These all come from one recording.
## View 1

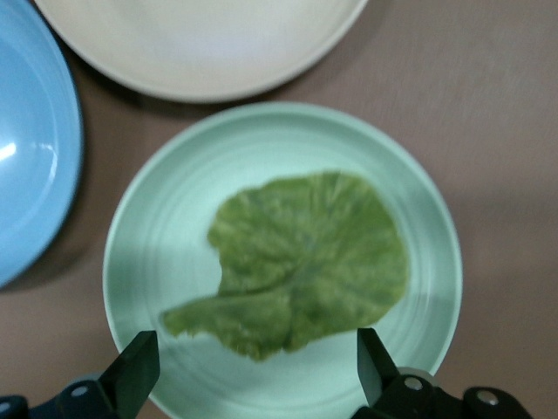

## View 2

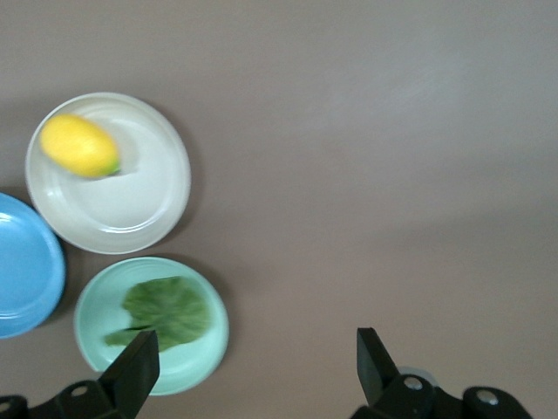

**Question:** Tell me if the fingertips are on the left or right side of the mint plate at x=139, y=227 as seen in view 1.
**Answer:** right

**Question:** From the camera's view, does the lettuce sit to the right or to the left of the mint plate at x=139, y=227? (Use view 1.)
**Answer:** right

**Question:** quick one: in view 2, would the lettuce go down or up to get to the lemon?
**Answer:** up

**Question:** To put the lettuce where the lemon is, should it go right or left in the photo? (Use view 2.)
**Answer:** left

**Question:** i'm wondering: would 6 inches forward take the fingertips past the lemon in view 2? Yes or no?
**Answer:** no

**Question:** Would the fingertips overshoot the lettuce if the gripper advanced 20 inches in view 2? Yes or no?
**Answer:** yes

